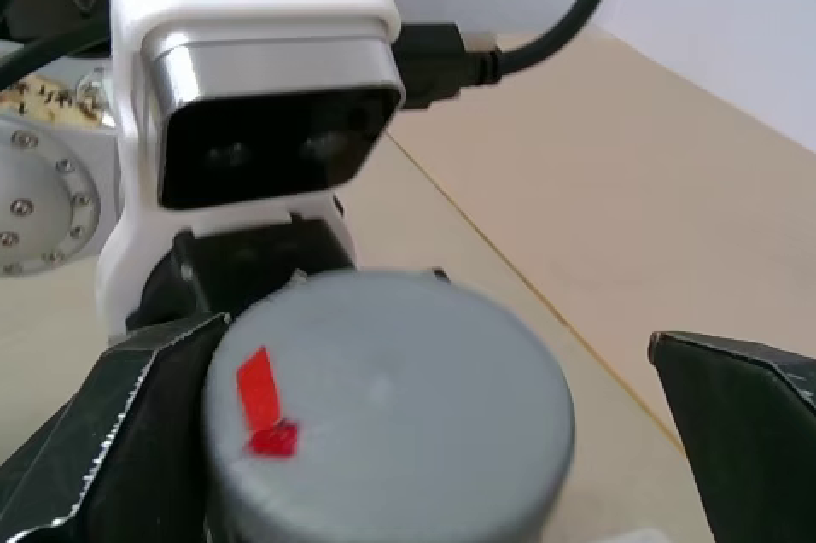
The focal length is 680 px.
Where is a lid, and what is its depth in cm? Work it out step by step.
Position in the image: (391, 408)
Edges: (206, 408), (573, 422)
Size in pixels = sqrt((573 - 206)^2 + (422 - 408)^2) = 367 px
Real size ≈ 4.5 cm
Depth = focal length * real size / size in pixels = 680 * 4.5 / 367 = 8.3 cm
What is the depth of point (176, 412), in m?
0.074
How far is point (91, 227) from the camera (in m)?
0.204
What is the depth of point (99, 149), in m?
0.189
